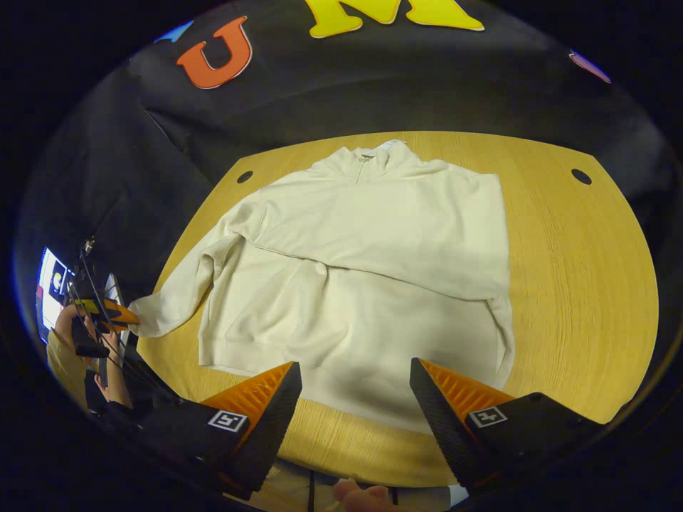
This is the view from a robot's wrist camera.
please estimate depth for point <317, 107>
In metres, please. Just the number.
0.486
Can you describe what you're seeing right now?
I see a cream long-sleeved top partly folded on a wooden table, with my black and orange gripper fingers in front of it and colourful letters on a dark backdrop behind.
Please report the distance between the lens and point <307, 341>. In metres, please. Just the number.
0.249
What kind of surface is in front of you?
It's a light wooden tabletop with rounded edges.
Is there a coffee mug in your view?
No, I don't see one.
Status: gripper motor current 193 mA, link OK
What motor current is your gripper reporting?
My gripper motor current is 193 mA.
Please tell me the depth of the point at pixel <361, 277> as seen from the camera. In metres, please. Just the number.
0.273
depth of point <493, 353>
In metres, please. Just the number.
0.184
